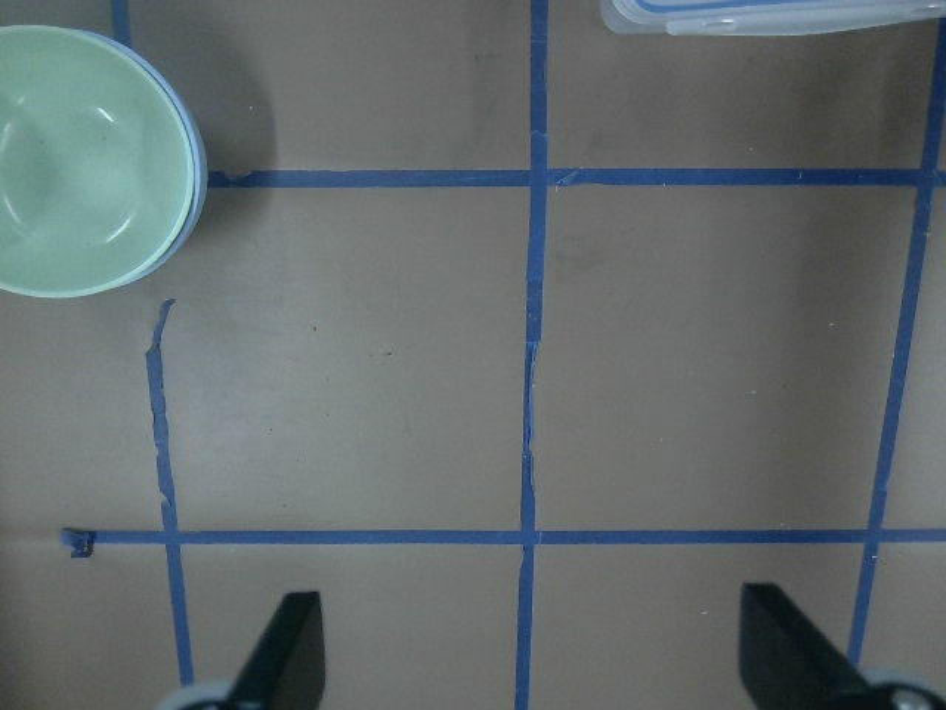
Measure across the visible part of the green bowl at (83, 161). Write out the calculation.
True span ≈ 13.0 cm
Edge pixels: (104, 37), (104, 290)
Apparent span = 290 - 37 = 253 px
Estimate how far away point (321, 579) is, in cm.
48.3
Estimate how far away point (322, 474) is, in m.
0.47
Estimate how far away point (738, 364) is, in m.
0.45
